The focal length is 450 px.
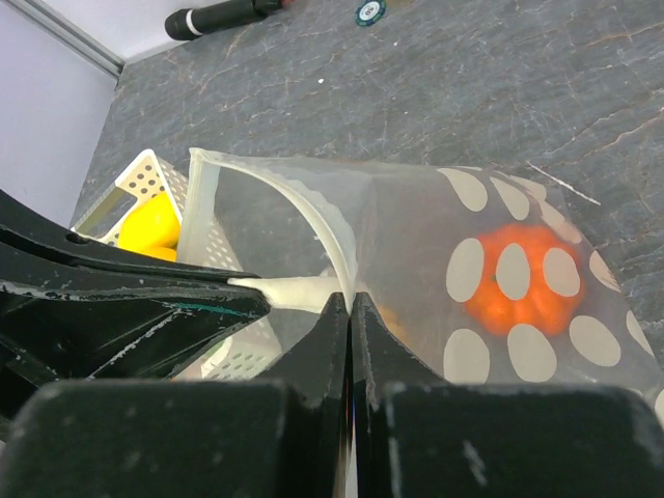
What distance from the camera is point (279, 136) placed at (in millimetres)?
541

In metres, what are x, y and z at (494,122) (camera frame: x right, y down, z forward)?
(0.146, -0.113, 0.395)

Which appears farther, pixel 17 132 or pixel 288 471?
pixel 17 132

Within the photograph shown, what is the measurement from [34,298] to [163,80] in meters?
0.656

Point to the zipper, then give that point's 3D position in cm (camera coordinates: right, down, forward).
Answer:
[328,233], at (-0.1, -0.5, 14.0)

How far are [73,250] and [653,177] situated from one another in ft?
1.195

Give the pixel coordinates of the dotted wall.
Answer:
(525, 274)

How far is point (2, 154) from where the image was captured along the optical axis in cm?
73.7

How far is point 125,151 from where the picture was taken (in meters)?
0.725

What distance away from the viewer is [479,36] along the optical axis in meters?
0.434

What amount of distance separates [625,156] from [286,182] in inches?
11.65

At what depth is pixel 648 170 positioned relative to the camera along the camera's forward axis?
1.034 ft

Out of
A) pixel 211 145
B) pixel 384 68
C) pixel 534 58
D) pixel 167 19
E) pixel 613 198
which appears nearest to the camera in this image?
pixel 613 198

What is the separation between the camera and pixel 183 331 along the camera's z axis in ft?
0.636

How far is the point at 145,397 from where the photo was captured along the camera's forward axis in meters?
0.034

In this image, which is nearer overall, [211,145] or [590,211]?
[590,211]

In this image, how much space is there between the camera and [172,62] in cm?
73.6

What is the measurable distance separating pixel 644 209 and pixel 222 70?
0.565m

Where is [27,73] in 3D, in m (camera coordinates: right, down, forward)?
(-0.504, -0.292, 0.766)
